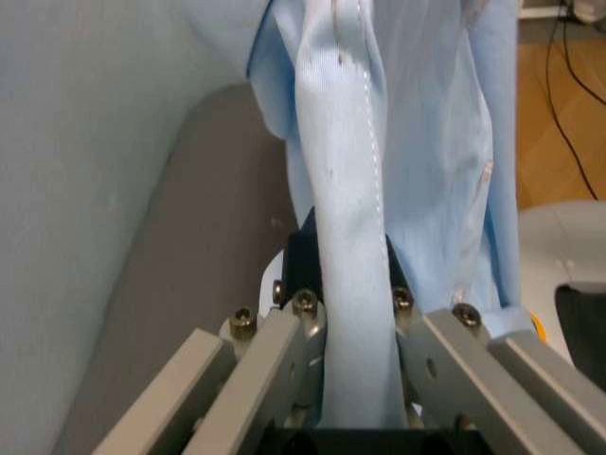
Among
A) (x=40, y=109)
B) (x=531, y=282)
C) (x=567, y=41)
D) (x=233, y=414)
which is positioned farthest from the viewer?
(x=567, y=41)

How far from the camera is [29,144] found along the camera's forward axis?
38.7 cm

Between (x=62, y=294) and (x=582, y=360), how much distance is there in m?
0.799

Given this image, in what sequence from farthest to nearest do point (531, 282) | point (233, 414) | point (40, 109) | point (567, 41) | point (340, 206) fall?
point (567, 41) → point (531, 282) → point (40, 109) → point (340, 206) → point (233, 414)

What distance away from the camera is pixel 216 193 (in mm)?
582

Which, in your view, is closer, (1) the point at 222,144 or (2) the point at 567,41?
(1) the point at 222,144

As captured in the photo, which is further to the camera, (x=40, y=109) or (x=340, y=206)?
(x=40, y=109)

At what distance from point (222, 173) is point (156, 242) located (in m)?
0.155

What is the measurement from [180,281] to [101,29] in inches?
13.06

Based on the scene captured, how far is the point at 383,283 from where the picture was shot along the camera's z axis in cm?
9.9

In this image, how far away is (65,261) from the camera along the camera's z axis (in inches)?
16.97

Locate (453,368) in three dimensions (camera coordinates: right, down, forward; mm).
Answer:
(37, 26, 73)

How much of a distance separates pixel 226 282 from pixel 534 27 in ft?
5.384

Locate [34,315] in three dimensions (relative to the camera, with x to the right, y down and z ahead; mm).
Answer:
(-340, 85, 389)

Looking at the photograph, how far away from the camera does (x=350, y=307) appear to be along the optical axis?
9.7cm

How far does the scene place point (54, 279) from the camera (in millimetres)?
416

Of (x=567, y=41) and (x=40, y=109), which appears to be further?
(x=567, y=41)

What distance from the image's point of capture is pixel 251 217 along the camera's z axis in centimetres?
54.6

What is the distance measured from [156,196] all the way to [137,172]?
4.8 centimetres

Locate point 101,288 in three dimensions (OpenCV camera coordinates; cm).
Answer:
(-31.7, 7.4, 48.7)

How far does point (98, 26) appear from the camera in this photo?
0.491m

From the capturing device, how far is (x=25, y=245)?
14.99 inches

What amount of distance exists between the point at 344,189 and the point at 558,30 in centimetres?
178.5
